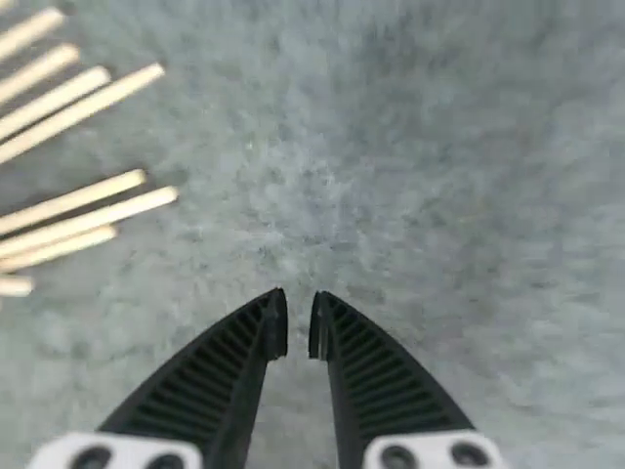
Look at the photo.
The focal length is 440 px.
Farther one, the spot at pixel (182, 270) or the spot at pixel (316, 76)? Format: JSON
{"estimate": "spot at pixel (182, 270)"}

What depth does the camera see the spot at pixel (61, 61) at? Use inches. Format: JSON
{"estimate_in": 6.2}

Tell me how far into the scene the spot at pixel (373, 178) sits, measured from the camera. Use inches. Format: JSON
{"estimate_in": 6.7}

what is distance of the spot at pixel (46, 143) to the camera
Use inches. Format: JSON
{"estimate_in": 6.6}

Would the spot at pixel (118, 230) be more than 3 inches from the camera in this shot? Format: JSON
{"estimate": true}

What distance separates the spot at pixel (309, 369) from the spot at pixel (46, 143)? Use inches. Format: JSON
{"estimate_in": 5.5}

